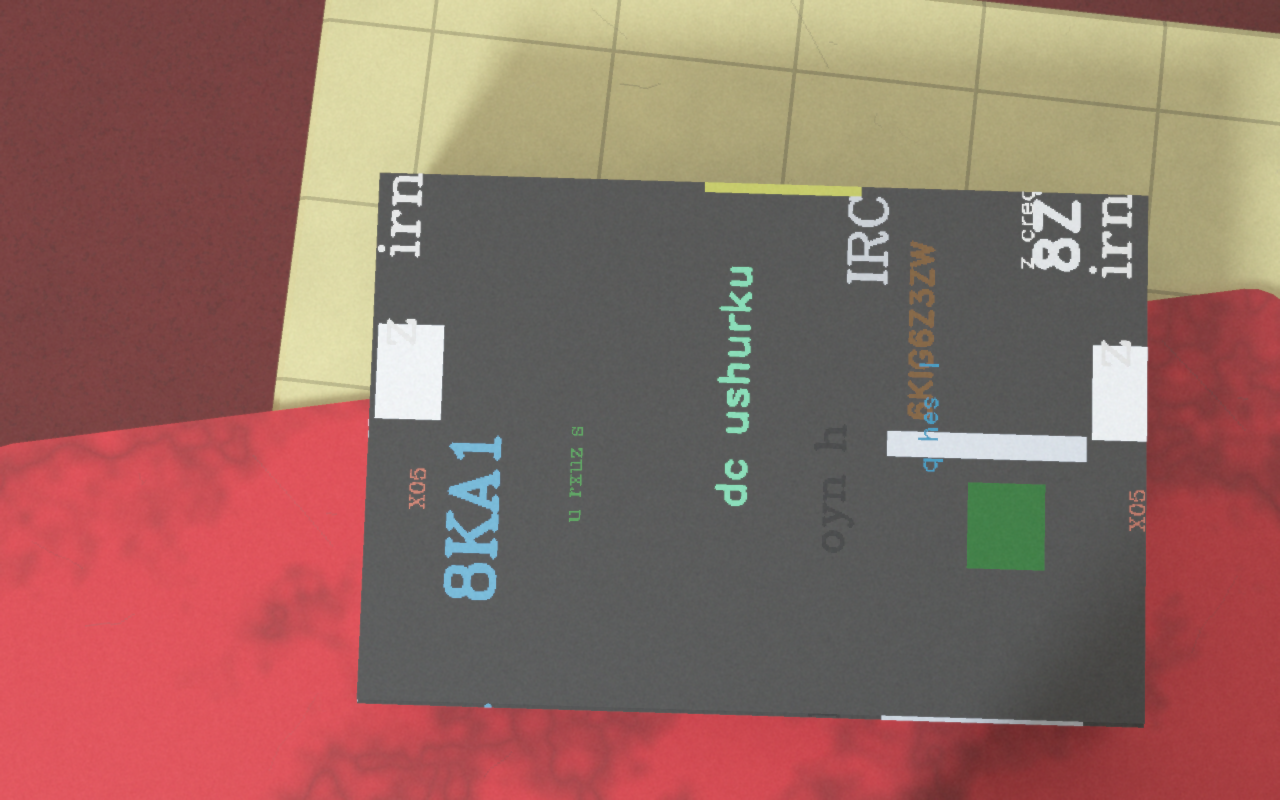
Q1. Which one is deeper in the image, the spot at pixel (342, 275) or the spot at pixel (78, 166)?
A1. spot at pixel (78, 166)

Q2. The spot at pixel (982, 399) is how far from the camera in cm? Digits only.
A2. 50.9

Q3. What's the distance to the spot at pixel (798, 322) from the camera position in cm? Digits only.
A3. 51.1

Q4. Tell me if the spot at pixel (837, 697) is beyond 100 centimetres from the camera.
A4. No

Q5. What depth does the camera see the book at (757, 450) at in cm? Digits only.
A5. 50.8

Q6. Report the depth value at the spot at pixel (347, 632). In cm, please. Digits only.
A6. 53.6

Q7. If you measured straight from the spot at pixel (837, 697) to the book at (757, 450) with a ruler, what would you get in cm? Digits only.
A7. 6.1

